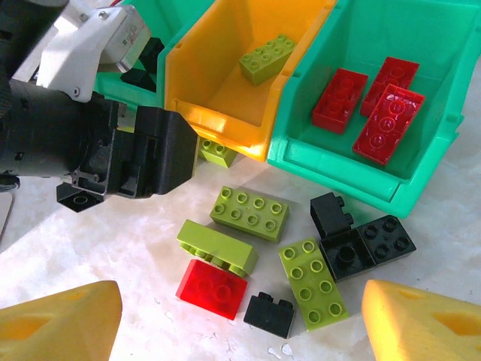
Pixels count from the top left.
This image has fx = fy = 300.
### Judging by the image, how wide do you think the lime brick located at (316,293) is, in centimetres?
Approximately 3.0 centimetres.

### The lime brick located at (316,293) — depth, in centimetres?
Close to 21.7 centimetres.

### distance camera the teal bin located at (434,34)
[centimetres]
That's 26.3 centimetres.

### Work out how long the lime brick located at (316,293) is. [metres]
Roughly 0.062 metres at its longest.

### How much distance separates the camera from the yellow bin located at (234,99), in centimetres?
34.1 centimetres, roughly.

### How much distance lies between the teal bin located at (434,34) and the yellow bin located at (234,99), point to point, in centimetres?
It comes to 20.1 centimetres.

